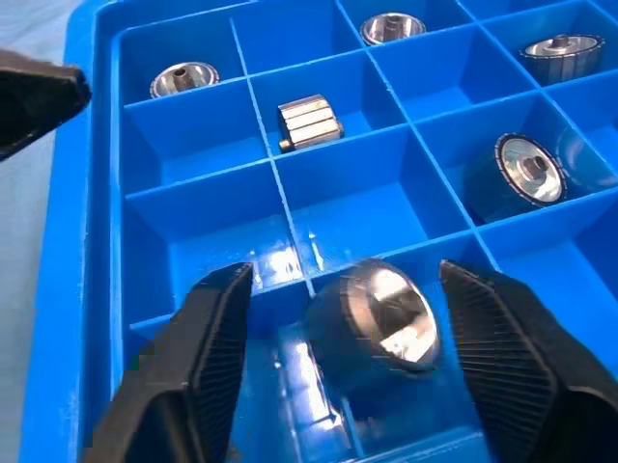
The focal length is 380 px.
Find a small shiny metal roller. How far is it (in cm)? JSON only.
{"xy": [185, 76], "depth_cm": 18.2}
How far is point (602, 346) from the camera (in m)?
0.125
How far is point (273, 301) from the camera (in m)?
0.112
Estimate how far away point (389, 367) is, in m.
0.091
